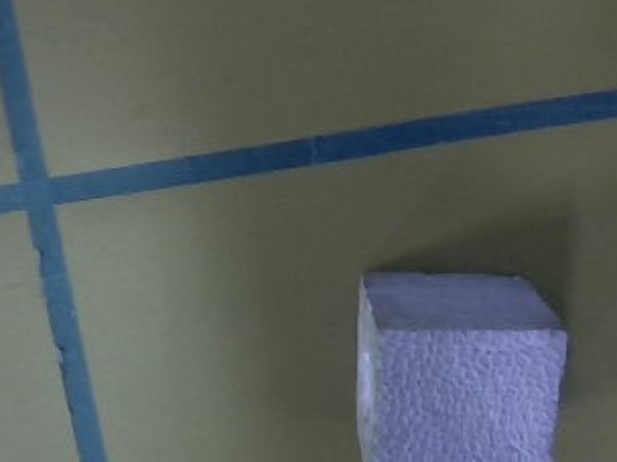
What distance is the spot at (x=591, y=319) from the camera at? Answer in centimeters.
About 34.1 centimeters from the camera.
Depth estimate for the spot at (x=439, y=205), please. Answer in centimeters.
That's 33.2 centimeters.
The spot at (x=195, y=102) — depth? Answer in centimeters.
Maybe 32.5 centimeters.
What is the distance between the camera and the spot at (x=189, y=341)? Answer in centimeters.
It's about 34.4 centimeters away.
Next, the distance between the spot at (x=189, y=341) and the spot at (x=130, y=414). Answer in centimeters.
3.6 centimeters
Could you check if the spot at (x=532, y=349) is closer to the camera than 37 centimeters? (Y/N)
Y.
